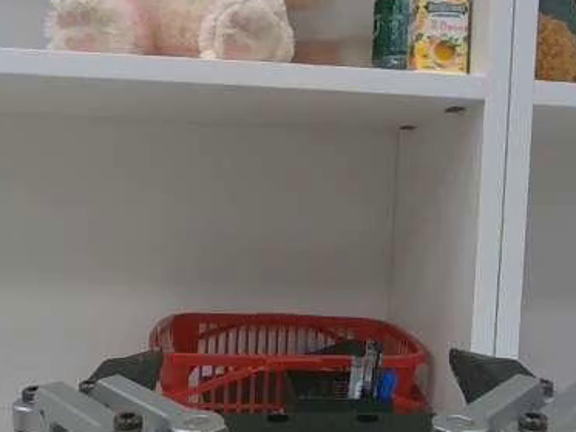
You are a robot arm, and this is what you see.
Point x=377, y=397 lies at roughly 16.7 inches from the camera.
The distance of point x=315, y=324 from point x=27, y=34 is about 17.6 inches.
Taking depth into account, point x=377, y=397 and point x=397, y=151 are 13.1 inches apart.
